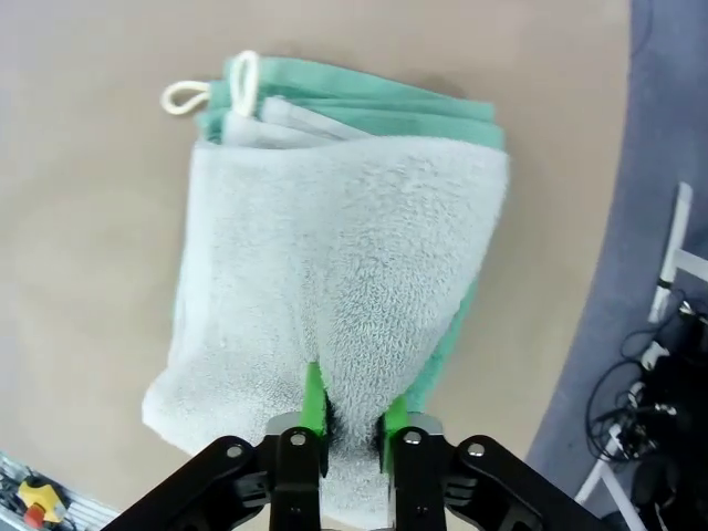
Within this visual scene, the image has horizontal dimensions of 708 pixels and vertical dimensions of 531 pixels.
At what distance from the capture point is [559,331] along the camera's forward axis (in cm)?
24.6

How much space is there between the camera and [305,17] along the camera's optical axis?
0.657 ft

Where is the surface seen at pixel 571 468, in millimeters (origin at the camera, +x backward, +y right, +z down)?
(-1379, 911, 825)

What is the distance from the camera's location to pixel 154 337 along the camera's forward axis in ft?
0.86

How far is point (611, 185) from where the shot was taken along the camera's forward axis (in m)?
0.22

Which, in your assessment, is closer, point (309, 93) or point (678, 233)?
point (309, 93)

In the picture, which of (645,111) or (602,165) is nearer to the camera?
(602,165)

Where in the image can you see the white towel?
(342,266)

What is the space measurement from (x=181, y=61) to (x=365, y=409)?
226 millimetres

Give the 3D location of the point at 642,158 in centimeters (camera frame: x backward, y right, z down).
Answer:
(-101.5, 92.0, -36.9)

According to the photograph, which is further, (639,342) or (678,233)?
(639,342)

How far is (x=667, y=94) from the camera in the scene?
940 mm

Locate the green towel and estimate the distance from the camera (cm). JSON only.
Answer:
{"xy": [365, 101], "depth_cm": 20.2}

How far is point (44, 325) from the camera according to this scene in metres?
0.27

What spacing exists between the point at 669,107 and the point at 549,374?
1.31 metres

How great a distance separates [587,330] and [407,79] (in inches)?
50.17

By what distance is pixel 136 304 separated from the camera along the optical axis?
10.05 inches

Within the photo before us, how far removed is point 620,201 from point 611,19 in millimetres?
1102

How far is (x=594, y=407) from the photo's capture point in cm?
128.1
